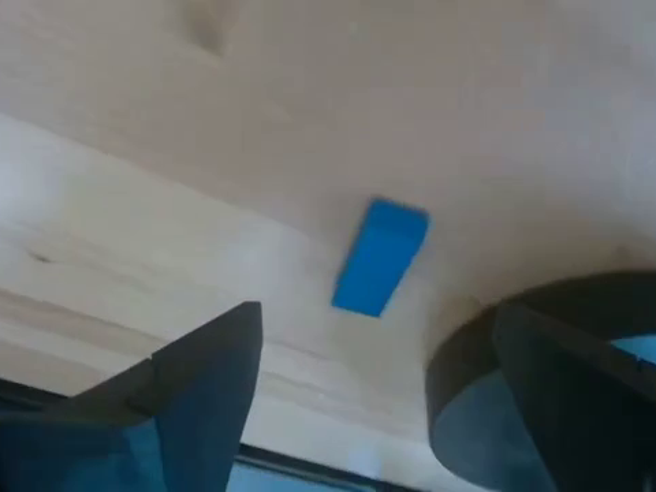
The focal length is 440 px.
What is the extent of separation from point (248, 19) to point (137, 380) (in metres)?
0.094

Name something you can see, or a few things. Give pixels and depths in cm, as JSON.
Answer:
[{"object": "small blue block", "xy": [379, 257], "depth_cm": 15.6}]

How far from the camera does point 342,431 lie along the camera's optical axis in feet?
0.836

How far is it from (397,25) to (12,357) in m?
0.271

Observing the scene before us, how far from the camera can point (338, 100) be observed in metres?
0.126

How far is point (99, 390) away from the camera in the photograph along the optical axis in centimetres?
6.2

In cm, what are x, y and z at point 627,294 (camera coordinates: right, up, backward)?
(10.2, -1.7, -14.5)

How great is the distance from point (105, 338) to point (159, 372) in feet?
0.607

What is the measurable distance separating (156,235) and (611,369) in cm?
15.7

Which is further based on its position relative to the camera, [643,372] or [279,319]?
[279,319]

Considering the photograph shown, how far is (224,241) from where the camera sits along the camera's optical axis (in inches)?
6.69

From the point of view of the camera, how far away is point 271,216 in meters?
0.159

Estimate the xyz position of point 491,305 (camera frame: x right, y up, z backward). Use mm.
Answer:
(64, -23, -169)

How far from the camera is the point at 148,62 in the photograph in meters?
0.128

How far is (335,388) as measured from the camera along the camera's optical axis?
22.7 cm

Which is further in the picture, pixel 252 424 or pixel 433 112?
pixel 252 424

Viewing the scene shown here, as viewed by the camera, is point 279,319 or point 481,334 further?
point 279,319

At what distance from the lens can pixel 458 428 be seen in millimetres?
183
